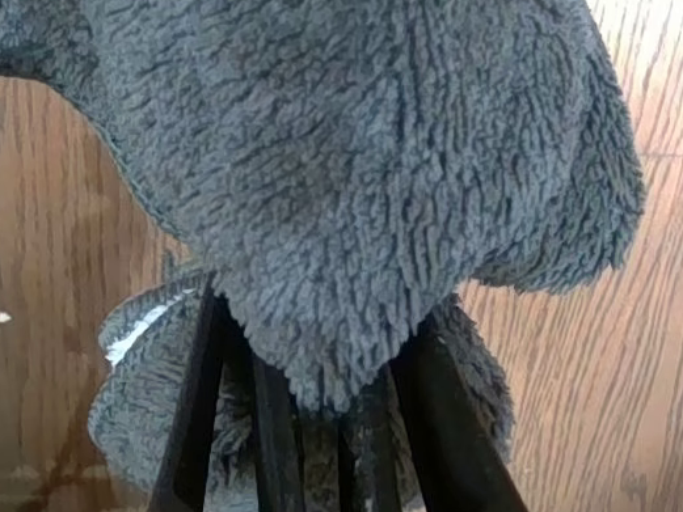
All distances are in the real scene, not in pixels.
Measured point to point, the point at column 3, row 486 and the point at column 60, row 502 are 4 cm apart.
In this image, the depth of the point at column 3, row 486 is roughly 51 cm.
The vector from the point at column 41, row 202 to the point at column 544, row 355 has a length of 30 cm.
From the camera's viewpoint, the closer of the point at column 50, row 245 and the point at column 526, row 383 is the point at column 50, row 245.
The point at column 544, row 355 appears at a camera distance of 52 cm.
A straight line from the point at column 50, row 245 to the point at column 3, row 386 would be 10 cm long.
